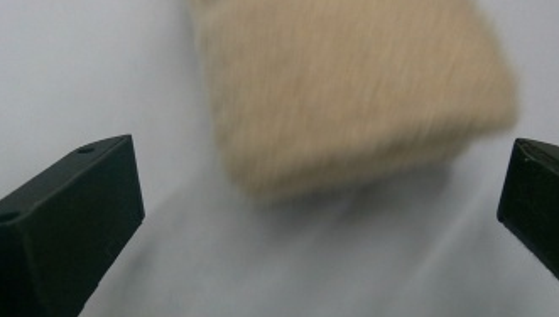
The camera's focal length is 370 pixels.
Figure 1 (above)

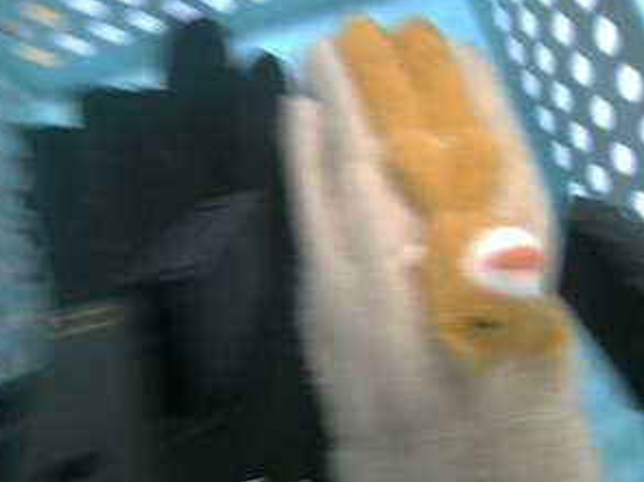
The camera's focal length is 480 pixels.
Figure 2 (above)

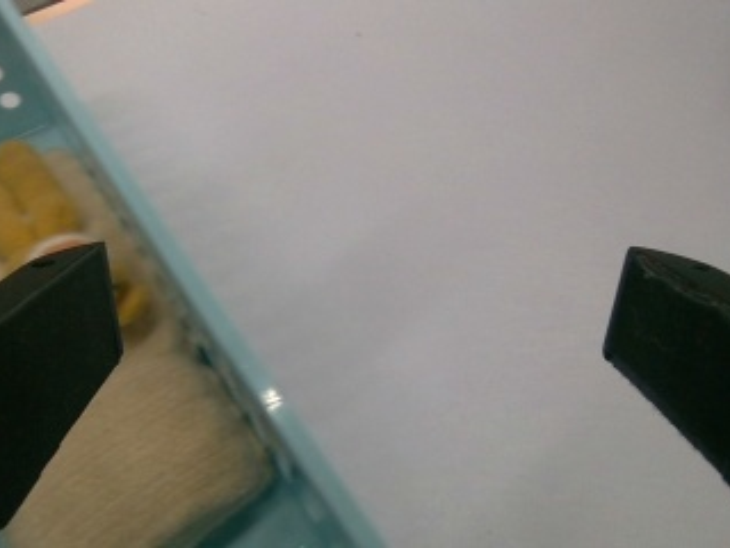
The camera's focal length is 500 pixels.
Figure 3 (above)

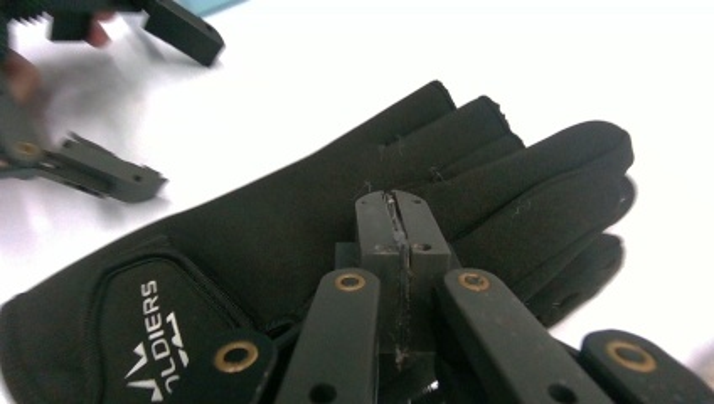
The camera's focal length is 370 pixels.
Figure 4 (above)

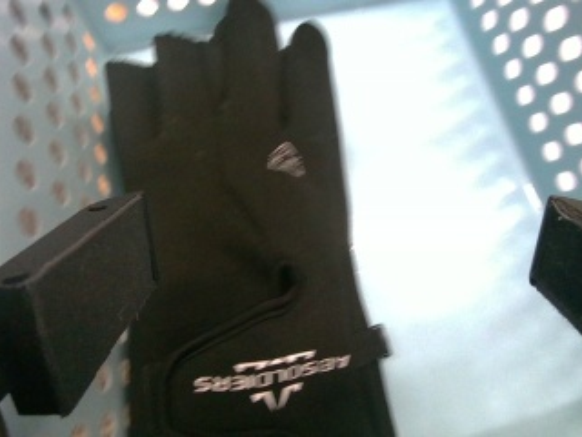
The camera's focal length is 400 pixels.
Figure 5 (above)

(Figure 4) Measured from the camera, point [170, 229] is 0.159 m away.
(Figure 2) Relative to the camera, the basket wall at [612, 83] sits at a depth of 0.122 m.
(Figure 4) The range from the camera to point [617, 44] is 0.214 m.
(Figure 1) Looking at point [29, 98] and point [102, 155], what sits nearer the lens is point [102, 155].
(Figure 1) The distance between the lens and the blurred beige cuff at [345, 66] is 0.085 m.
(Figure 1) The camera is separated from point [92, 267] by 0.070 m.
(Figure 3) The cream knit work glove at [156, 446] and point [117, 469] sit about 0.012 m from each other.
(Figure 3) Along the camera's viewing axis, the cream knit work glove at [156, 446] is 0.146 m out.
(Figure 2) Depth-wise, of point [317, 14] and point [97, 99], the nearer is point [97, 99].
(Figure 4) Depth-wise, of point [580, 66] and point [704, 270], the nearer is point [704, 270].
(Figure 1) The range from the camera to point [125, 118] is 0.126 m.
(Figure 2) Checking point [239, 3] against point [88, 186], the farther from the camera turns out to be point [239, 3].
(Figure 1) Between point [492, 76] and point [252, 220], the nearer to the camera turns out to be point [492, 76].
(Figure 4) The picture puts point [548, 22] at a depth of 0.226 m.
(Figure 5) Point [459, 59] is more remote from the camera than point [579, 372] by 0.047 m.
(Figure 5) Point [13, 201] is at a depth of 0.115 m.
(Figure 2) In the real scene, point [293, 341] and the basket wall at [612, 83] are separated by 0.121 m, point to point.
